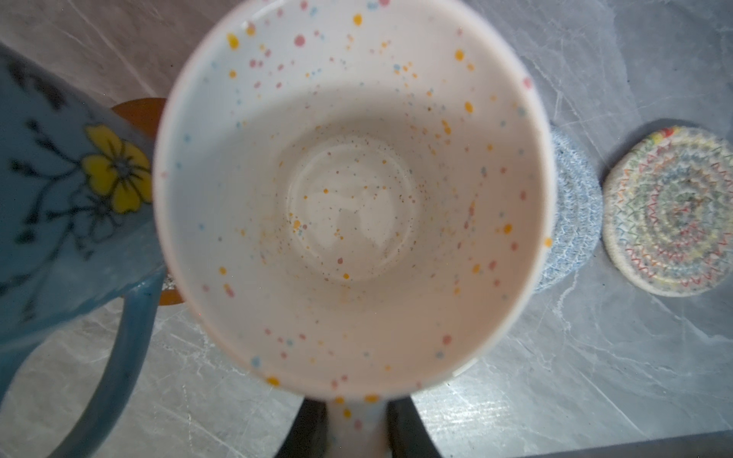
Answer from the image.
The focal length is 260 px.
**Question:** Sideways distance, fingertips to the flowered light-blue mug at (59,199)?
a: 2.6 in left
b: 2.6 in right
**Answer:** a: 2.6 in left

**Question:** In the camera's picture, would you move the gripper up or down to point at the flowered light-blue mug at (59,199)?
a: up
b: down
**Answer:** a: up

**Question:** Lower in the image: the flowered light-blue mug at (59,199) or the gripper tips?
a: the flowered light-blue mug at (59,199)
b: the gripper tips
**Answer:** b: the gripper tips

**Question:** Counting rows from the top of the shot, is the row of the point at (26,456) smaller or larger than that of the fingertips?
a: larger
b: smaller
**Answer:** a: larger

